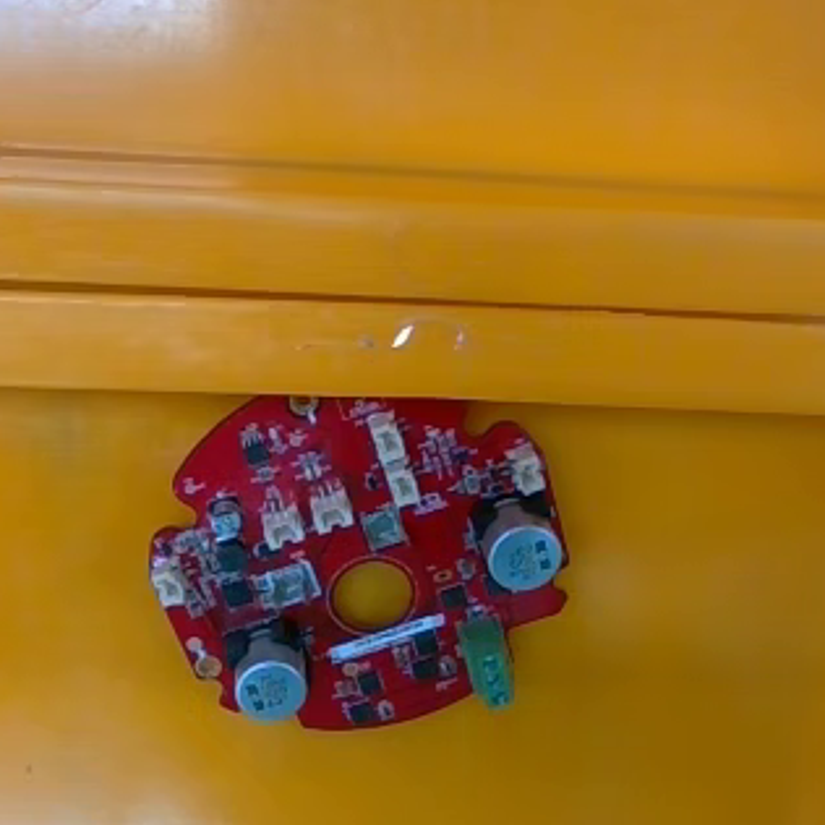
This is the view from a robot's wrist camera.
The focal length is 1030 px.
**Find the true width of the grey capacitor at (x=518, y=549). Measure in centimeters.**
1.7 cm

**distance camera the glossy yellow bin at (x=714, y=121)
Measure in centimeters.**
21.6 cm

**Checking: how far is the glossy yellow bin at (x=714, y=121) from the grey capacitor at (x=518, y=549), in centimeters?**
10.0 cm

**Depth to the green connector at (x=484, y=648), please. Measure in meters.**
0.238 m

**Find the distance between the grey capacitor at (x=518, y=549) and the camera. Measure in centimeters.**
21.9 cm

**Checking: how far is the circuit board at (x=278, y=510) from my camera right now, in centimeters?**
22.4 cm

